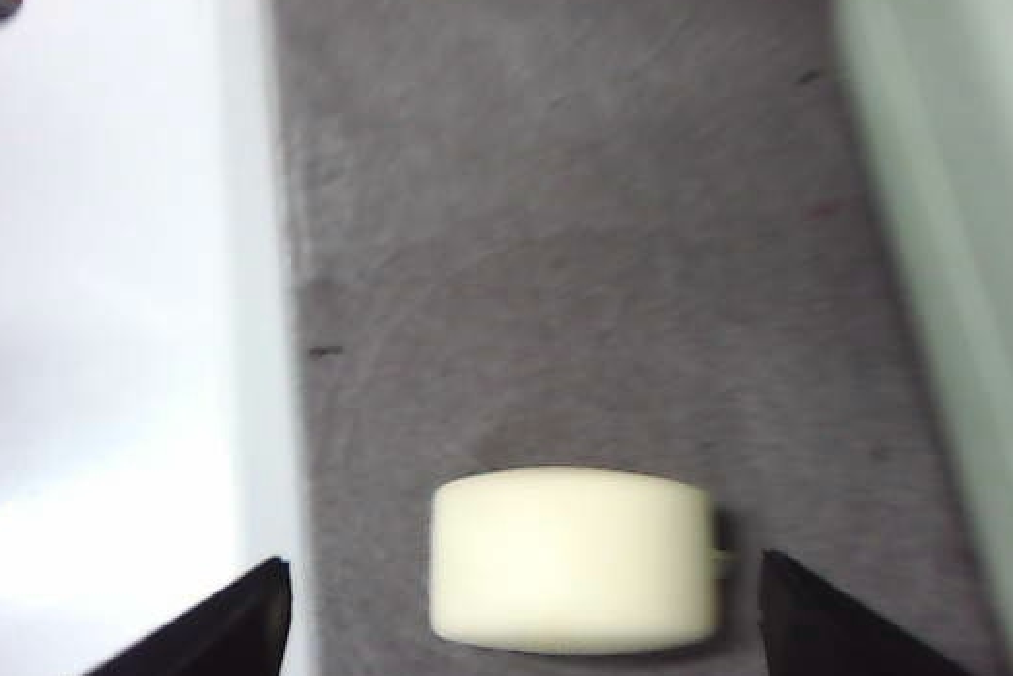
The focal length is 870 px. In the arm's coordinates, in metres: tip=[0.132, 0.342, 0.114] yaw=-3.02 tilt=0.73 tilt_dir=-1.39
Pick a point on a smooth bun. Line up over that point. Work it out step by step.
Smooth bun: at (571, 556)
Where the gripper would land: (538, 615)
Offset right in the image ≈ 0.006 m
Offset up in the image ≈ 0.010 m
Image right, in the arm's axes = (cos(yaw), sin(yaw)) = (cos(-3.02), sin(-3.02)) = (-0.993, -0.121)
Image up, in the arm's axes = (-sin(yaw), cos(yaw)) = (0.121, -0.993)
Move = offset right × image right + offset up × image up = 0.006 × (-0.993, -0.121) + 0.010 × (0.121, -0.993) = (-0.005, -0.011) m
Goal = tip + move = (0.132, 0.342) + (-0.005, -0.011) = (0.127, 0.331) m
Length of the move = √((-0.005)² + (-0.011)²) = 0.012 m
Lined up before moving (within 0.02 m)? 0.012 < 0.02, so yes
